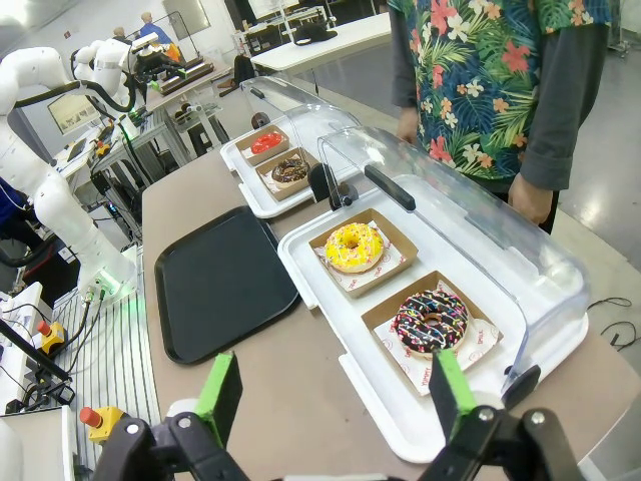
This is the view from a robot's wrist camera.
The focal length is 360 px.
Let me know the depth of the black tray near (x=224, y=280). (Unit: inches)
25.9 inches
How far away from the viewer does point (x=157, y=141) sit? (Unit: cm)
233.0 centimetres
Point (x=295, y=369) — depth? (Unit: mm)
486 millimetres
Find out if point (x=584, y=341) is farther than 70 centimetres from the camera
no
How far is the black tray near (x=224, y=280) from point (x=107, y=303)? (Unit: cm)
54.1 centimetres
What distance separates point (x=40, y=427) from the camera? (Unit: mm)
597 millimetres
